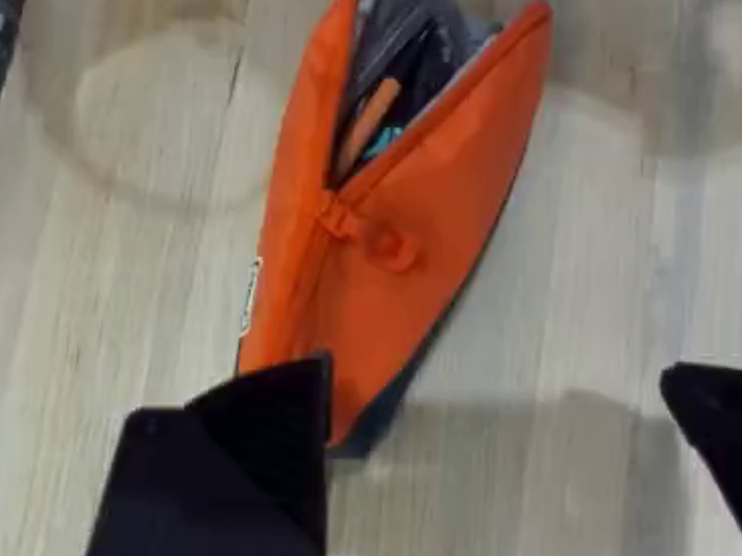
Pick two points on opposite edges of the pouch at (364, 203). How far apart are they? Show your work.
Real span: about 10.3 cm
Edge pixels: (271, 174), (485, 242)
Span in the image = sqrt((485 - 271)^2 + (242 - 174)^2) = 225 px
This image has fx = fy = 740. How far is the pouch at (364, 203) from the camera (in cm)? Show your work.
Distance from the camera = focal length * real span / span in the image = 740 * 10.3 / 225 = 33.9 cm
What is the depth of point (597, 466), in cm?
35.2
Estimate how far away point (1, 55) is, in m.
0.426
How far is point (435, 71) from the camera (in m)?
0.367
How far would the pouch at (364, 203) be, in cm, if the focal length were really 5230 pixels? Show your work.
Distance from the camera = focal length * real span / span in the image = 5230 * 10.3 / 225 = 239.4 cm
